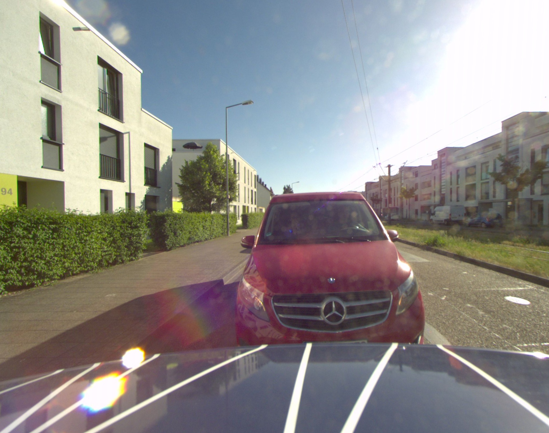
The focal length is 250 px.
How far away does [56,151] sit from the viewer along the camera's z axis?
33.7 feet

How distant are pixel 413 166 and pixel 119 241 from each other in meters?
65.7

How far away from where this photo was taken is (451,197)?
4002cm

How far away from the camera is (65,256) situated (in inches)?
243

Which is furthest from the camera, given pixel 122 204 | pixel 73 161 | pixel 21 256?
pixel 122 204

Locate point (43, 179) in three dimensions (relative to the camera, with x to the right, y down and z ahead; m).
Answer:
(-7.59, -1.24, 9.76)

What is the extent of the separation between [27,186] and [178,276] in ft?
25.5

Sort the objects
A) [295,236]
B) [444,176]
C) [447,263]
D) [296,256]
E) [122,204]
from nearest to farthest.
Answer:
[296,256], [295,236], [447,263], [122,204], [444,176]

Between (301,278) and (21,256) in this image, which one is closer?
(301,278)

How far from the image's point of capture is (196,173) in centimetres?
1720

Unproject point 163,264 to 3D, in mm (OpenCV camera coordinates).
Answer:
(-3320, 1479, 8407)

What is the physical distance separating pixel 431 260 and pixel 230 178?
14235 mm

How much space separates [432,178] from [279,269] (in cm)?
5755

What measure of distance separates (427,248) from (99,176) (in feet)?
46.5

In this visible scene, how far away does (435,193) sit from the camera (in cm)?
4548

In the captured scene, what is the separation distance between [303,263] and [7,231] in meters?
5.42

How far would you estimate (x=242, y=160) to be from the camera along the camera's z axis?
3590cm

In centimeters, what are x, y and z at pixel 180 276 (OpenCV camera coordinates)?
(-231, 153, 686)

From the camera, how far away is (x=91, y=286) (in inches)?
241

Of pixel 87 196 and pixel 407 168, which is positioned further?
pixel 407 168

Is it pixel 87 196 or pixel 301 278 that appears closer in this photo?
pixel 301 278

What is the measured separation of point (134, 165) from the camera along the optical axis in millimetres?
14189

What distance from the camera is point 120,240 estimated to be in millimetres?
7748
